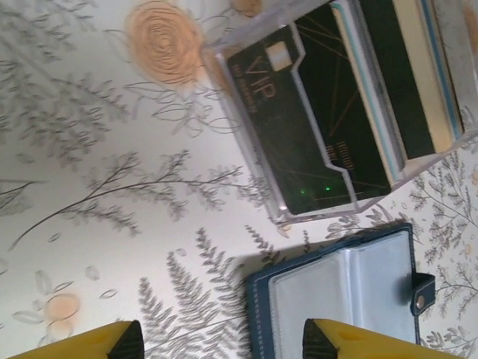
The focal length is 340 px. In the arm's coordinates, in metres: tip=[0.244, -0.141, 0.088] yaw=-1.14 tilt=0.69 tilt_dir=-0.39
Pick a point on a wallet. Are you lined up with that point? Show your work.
Wallet: pixel (362, 281)
Spot straight below the gripper: (138, 284)
Offset right in the image ≈ 0.146 m
Offset up in the image ≈ -0.014 m
Image right, in the arm's axes = (cos(yaw), sin(yaw)) = (cos(-1.14), sin(-1.14)) = (0.418, -0.909)
Image up, in the arm's axes = (-sin(yaw), cos(yaw)) = (0.909, 0.418)
Move = offset right * image right + offset up * image up = 0.146 * (0.418, -0.909) + (-0.014) * (0.909, 0.418) = (0.048, -0.139) m
Goal = tip + move = (0.244, -0.141) + (0.048, -0.139) = (0.292, -0.280) m
Distance to move = sqrt(0.048^2 + (-0.139)^2) = 0.147 m
Lined up (within 0.02 m)? 0.147 >= 0.02, so no
